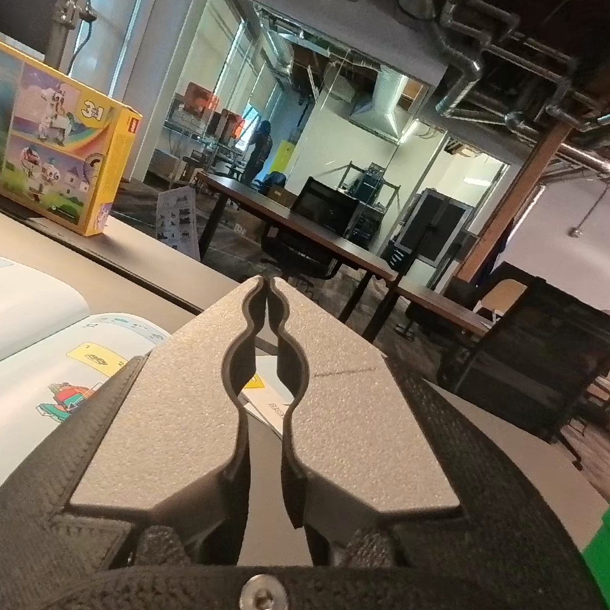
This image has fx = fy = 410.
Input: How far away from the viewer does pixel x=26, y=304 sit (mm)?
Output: Approx. 242 mm
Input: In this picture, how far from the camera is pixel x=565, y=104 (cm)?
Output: Approx. 448.9 cm
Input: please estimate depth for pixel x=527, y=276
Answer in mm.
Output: Approx. 2329 mm
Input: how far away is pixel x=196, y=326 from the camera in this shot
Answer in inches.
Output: Approx. 4.1 in
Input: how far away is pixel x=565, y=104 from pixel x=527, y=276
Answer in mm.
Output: Approx. 3183 mm
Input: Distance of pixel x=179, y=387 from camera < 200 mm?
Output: Yes
